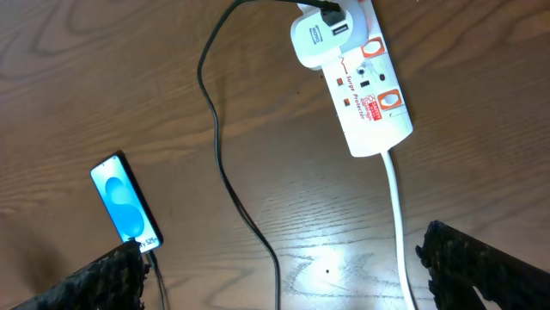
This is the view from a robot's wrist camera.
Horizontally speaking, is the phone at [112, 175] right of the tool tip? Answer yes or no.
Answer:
no
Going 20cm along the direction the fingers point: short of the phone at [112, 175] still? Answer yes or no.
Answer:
yes
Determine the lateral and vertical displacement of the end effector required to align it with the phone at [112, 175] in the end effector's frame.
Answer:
left 25.4cm, then down 14.0cm
